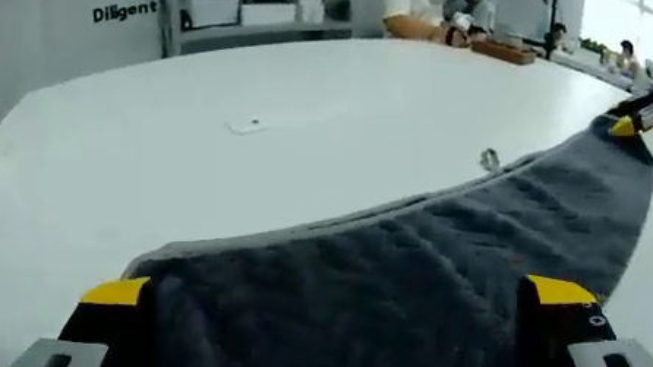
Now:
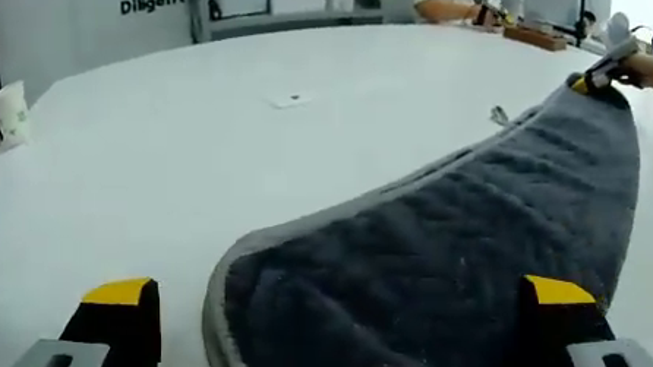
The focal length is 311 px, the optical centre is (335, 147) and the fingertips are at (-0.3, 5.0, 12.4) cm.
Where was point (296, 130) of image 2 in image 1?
[261, 156]
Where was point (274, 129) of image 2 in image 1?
[236, 154]
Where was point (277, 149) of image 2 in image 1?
[238, 176]
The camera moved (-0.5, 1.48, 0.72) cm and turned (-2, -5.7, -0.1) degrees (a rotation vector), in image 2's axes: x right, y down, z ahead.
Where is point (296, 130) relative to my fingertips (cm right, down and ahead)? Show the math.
In image 1: (261, 156)
Lens distortion: small
Without the rotation = (261, 156) rotated by (2, 5.7, 0.1) degrees = (293, 145)
Shift in y = 145 - 130 = 15 px
Pixels from centre = 145 - 147 = -2 px
Depth = (focal length * move down - pixels from centre * move ahead) / shift = (311 * 1.48 - (-2) * 0.72) / 15 = (460.28 - (-1.44)) / 15 = 461.72 / 15 = 30.8 cm
Right of the camera = (x - centre x) * depth / focal length = (296 - 335) * 30.8 / 311 = -3.9 cm
Down from the camera = (y - centre y) * depth / focal length = (130 - 147) * 30.8 / 311 = -1.7 cm
From the fingertips = (right, down, depth) - fingertips = (-3.9, -1.7, 30.8) - (-0.3, 5.0, 12.4) = (-3.6, -6.7, 18.4) cm
Would closing now pinch that exact spot? no
